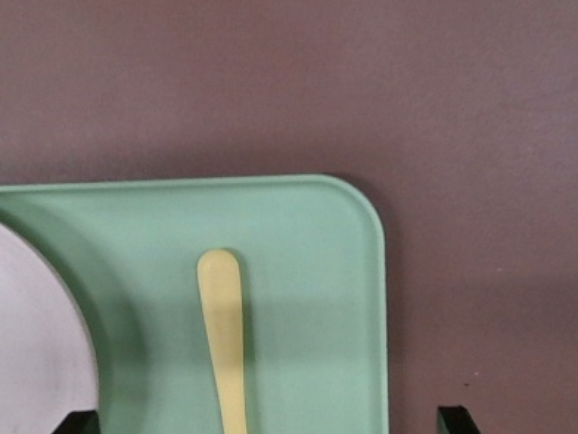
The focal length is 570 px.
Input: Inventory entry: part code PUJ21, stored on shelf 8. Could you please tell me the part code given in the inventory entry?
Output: The part code is PUJ21.
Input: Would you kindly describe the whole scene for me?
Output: A mint-green tray with a rounded corner rests on a brownish surface. On it are a pale yellow utensil handle and part of a pale, round dish. Dark gripper tips show at the bottom edge of the photo.
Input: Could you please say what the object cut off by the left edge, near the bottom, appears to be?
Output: It appears to be a pale, round plate or similar dish, only partly in view.
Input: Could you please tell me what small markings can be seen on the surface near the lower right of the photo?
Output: A few tiny specks
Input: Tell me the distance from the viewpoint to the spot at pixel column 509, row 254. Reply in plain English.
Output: Measured from the camera, the spot at pixel column 509, row 254 is 0.279 m away.
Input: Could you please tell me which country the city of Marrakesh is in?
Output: Morocco
